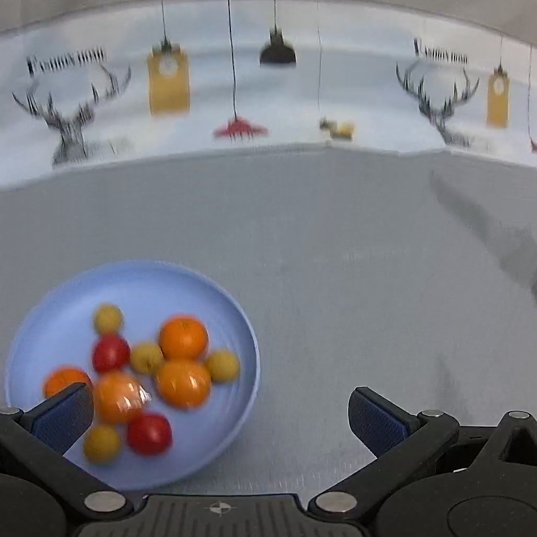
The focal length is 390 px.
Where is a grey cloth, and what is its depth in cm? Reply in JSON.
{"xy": [477, 291], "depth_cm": 34.3}
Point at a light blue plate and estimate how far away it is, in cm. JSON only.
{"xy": [57, 333], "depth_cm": 31.9}
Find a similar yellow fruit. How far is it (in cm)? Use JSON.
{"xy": [223, 364], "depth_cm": 28.0}
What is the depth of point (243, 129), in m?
0.537
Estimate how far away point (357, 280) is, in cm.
35.6
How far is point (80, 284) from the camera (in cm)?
33.4
